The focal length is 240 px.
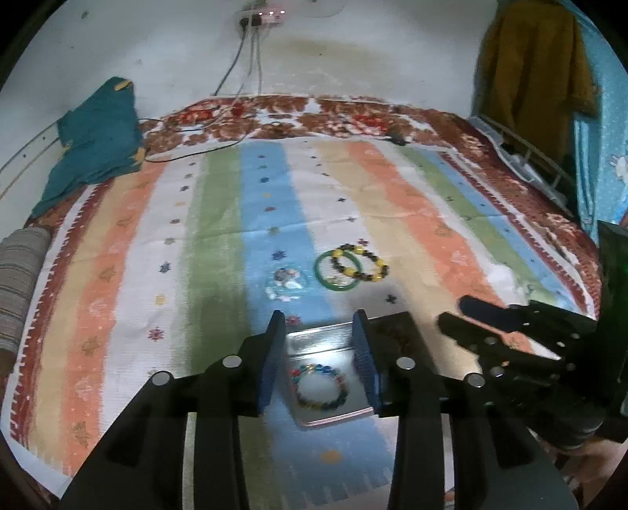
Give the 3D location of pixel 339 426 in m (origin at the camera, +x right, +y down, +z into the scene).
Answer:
(0.023, 0.176, 0.209)

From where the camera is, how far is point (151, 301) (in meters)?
0.281

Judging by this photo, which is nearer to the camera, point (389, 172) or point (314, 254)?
point (314, 254)

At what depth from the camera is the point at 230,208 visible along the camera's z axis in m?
0.434

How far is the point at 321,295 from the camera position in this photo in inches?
12.95

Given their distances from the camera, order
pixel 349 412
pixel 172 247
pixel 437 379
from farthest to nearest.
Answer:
pixel 172 247
pixel 349 412
pixel 437 379

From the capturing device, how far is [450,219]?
1.609 feet

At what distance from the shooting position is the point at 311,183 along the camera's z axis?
512 millimetres

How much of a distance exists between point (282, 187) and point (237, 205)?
0.107 metres

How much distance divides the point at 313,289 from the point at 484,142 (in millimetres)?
1166

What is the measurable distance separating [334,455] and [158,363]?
225 millimetres

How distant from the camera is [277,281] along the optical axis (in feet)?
1.106

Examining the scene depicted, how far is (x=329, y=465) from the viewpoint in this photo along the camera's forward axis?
175 mm

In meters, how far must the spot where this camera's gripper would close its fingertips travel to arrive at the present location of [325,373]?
0.153

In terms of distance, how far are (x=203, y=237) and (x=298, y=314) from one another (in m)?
0.214

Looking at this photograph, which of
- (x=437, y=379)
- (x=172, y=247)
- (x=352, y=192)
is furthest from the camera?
(x=352, y=192)

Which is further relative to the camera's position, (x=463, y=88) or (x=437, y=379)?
(x=463, y=88)

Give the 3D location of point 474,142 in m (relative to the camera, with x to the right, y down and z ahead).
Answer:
(0.746, -0.556, 0.875)

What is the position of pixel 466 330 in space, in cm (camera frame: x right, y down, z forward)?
(9.8, 4.8, 13.3)

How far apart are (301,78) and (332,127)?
300 mm

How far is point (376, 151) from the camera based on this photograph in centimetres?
68.2

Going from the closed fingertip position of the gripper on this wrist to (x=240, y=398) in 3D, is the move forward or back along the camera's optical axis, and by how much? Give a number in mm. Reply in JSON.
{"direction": "back", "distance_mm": 65}

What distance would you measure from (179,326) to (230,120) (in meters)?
0.768

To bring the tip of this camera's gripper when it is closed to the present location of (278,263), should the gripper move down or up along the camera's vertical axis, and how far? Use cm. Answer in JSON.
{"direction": "up", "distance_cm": 2.7}

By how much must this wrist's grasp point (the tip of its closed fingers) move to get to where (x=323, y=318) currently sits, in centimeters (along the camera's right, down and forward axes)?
(0.7, 4.3, 17.5)

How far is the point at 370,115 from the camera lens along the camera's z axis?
831 mm

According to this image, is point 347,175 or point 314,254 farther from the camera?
point 347,175
